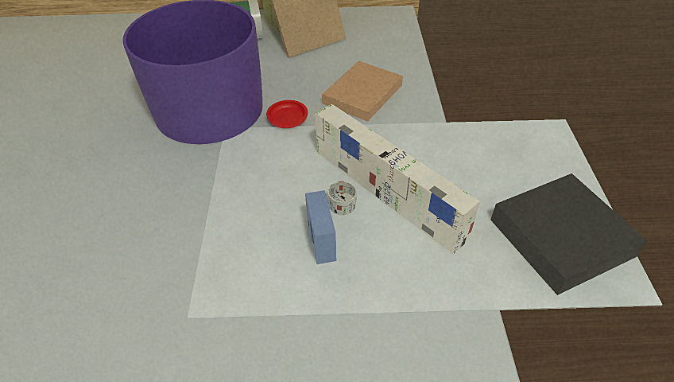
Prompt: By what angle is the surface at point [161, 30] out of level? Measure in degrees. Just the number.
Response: 89

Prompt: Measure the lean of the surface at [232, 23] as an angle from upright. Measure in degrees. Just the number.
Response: 1

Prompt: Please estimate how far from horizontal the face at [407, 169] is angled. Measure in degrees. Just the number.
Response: 1

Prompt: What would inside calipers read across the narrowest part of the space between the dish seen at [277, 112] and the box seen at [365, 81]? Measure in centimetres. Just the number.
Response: 3.1

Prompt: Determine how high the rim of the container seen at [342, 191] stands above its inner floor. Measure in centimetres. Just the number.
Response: 1.8

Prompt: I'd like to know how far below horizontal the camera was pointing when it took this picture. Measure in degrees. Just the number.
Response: 47

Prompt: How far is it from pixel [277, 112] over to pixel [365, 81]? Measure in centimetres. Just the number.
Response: 14.3

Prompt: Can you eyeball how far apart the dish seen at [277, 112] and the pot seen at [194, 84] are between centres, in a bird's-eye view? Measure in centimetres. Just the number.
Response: 12.2

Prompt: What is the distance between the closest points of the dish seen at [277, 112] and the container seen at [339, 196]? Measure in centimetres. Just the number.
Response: 14.1

